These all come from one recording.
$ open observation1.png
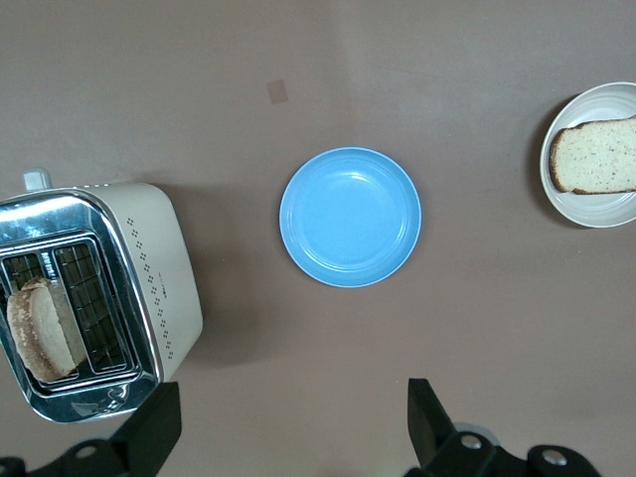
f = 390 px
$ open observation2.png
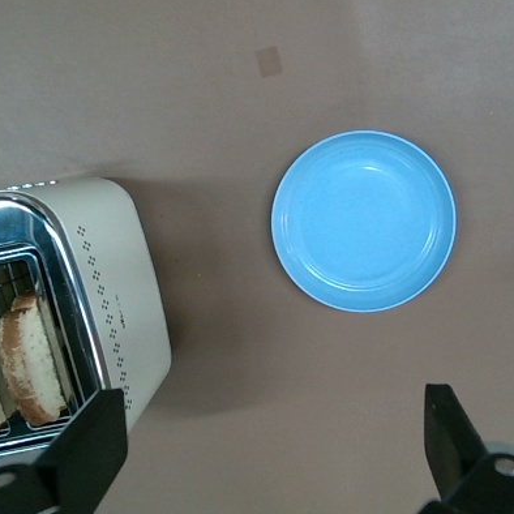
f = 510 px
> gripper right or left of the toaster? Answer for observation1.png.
Right
